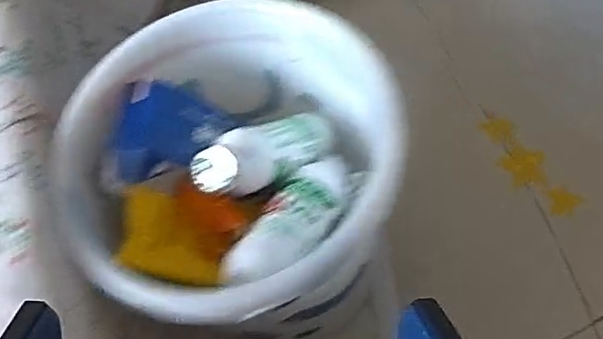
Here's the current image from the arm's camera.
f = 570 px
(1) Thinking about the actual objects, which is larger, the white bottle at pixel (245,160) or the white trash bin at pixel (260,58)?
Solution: the white trash bin
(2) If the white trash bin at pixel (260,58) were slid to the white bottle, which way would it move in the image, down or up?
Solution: down
